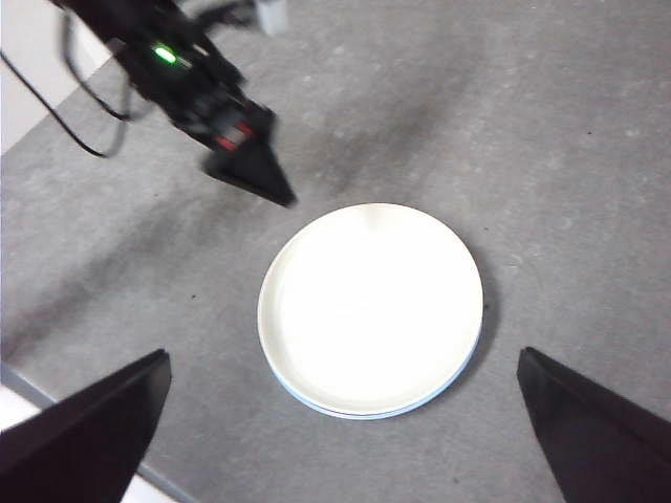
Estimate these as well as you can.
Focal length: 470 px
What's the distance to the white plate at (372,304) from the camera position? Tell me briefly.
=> I'd say 449 mm.
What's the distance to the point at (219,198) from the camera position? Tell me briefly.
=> I'd say 578 mm.
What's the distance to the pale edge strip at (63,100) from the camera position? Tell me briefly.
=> I'd say 793 mm.
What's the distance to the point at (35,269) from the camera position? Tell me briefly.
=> I'd say 579 mm.
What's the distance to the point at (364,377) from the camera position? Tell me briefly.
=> I'd say 410 mm.
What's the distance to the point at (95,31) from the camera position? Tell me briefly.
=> I'd say 310 mm.
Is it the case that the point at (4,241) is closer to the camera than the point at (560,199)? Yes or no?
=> No
